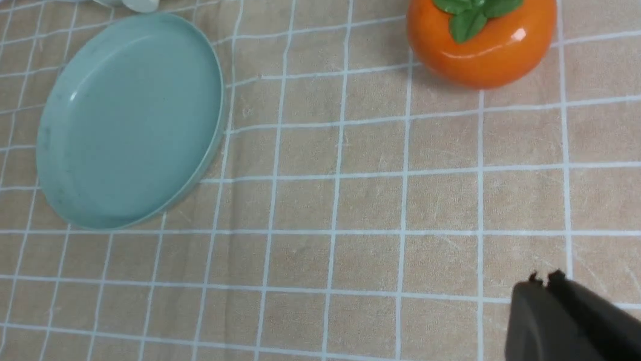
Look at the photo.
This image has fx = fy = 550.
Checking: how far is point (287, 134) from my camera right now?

15.9 inches.

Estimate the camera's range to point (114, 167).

18.2 inches.

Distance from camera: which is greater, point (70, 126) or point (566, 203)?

Point (70, 126).

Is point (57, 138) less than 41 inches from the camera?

Yep.

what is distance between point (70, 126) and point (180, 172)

5.4 inches.

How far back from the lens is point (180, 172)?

17.0 inches.

